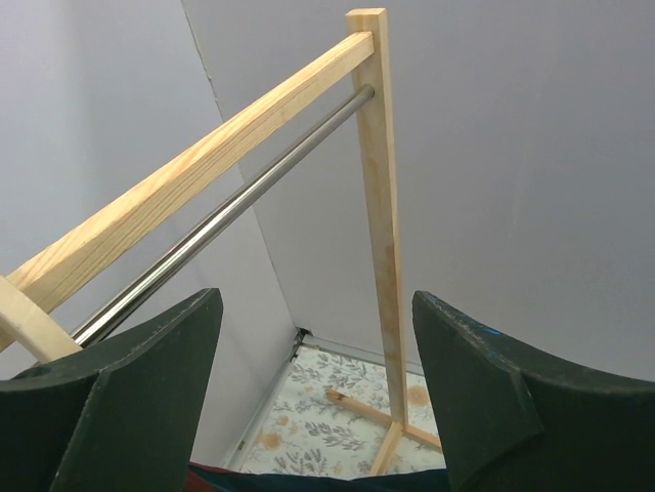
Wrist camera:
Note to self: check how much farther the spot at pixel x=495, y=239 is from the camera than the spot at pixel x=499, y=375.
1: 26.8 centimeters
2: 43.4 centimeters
2
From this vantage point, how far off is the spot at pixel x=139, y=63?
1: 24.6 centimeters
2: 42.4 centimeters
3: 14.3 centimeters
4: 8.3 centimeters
2
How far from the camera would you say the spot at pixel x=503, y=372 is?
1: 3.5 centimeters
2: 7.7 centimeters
2
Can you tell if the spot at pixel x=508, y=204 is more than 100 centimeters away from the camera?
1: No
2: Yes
1
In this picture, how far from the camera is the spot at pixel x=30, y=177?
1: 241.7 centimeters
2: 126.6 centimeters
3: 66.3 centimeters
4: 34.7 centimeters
4
